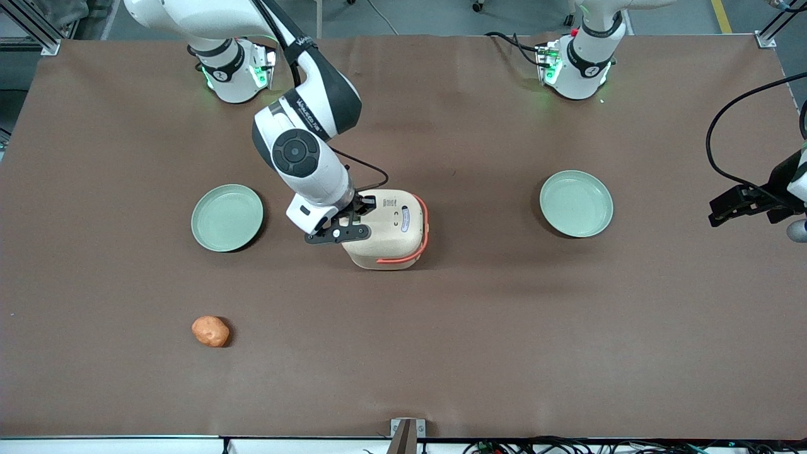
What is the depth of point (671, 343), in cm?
102.1
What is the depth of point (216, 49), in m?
1.110
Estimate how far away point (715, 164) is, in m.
1.193
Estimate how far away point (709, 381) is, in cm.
98.1
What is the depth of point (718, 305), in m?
1.050
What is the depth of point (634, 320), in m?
1.041
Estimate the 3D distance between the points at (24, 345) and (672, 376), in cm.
159.4
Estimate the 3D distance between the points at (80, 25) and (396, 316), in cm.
276.2
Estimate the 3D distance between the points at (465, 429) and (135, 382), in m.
0.800
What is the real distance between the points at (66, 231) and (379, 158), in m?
0.896
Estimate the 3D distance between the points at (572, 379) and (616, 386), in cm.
10.2
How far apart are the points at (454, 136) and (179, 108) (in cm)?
85.2
